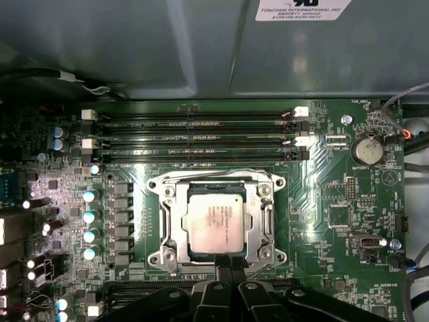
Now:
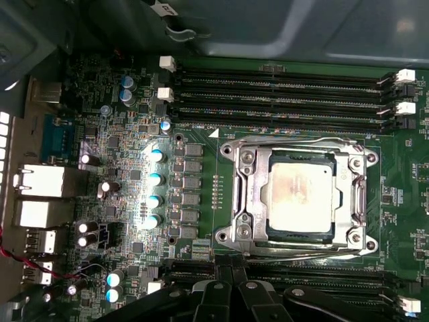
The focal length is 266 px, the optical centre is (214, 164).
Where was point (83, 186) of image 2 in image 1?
[30, 226]
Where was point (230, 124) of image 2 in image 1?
[154, 161]
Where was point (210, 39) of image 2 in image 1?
[128, 87]
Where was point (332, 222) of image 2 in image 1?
[245, 242]
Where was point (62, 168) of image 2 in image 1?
[2, 220]
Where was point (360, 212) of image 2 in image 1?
[269, 231]
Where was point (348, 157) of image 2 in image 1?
[257, 185]
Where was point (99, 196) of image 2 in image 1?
[44, 233]
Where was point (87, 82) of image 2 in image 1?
[23, 131]
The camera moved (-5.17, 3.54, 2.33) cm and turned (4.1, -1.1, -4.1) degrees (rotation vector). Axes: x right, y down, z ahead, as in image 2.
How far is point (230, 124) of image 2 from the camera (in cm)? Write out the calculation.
Match in image 1: (154, 161)
Lens distortion: small
Corrected for the turn = (154, 161) rotated by (-4.1, 1.1, 4.1) degrees = (159, 176)
Shift in x = 159 - 230 = -71 px
Pixels from centre = 159 - 214 = -55 px
Depth = (focal length * move right - pixels from centre * move ahead) / shift = (266 * (-5.17) - (-55) * 2.33) / (-71) = (-1375.22 - (-128.15)) / (-71) = -1247.07 / (-71) = 17.6 cm
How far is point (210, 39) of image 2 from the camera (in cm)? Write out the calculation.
Match in image 1: (128, 87)
Lens distortion: small
Corrected for the turn = (128, 87) rotated by (-4.1, 1.1, 4.1) degrees = (140, 102)
Shift in x = 140 - 210 = -70 px
Pixels from centre = 140 - 214 = -74 px
Depth = (focal length * move right - pixels from centre * move ahead) / shift = (266 * (-5.17) - (-74) * 2.33) / (-70) = (-1375.22 - (-172.42)) / (-70) = -1202.8 / (-70) = 17.2 cm
